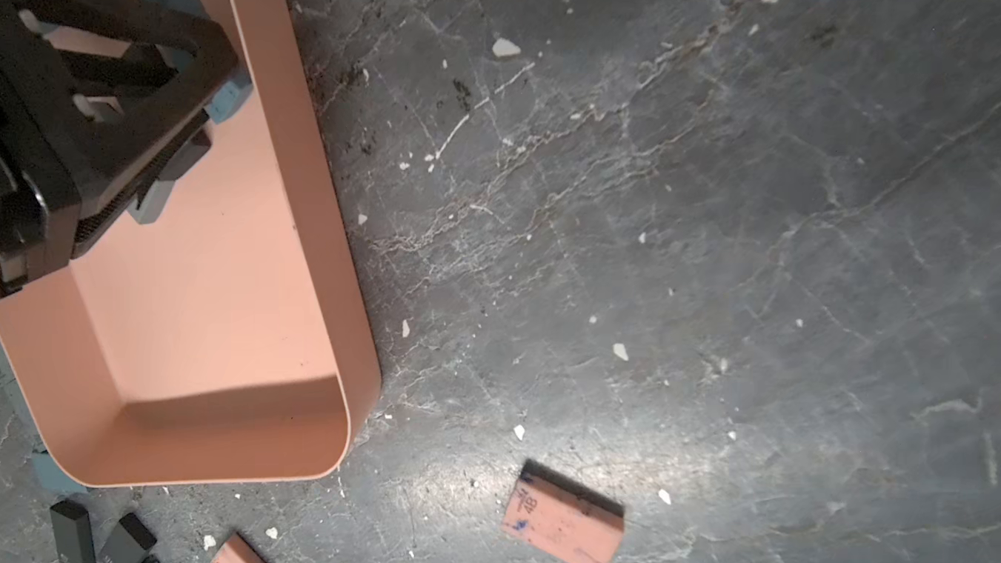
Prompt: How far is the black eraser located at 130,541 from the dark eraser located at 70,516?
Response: About 5.4 centimeters apart.

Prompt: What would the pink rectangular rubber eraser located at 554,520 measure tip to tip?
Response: Roughly 4.7 centimeters.

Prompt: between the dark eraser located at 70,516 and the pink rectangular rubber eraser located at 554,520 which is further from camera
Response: The farther one is the dark eraser.

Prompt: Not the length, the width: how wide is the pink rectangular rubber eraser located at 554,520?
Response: Maybe 2.6 centimeters.

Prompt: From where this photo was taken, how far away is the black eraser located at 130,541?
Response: Maybe 31.4 centimeters.

